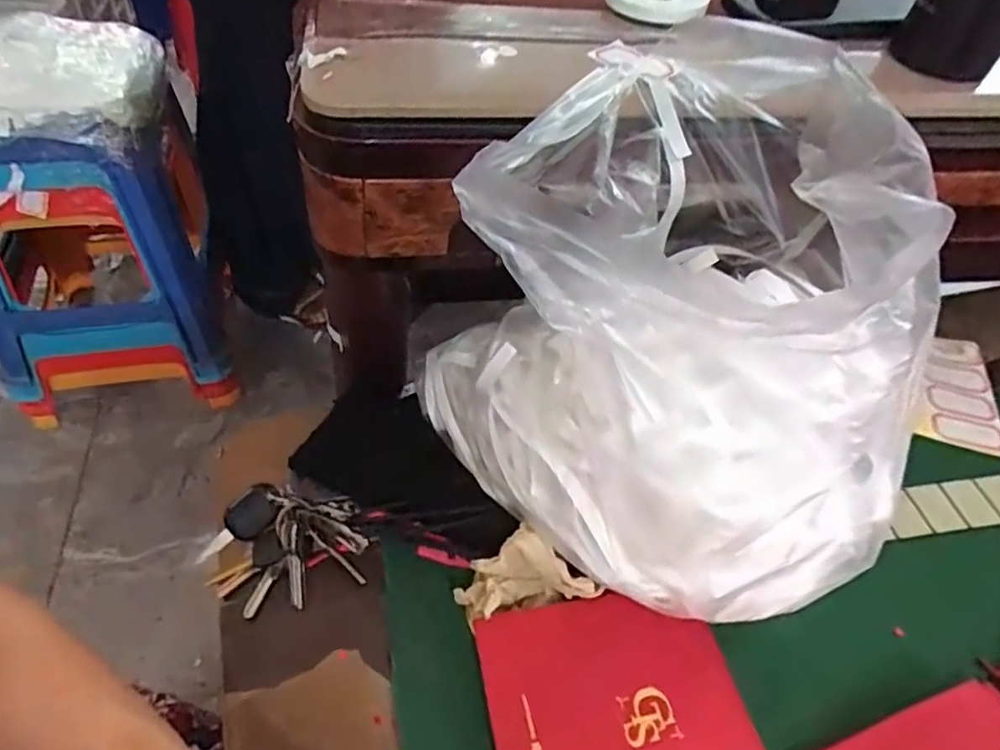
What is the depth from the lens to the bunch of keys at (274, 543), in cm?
46.5
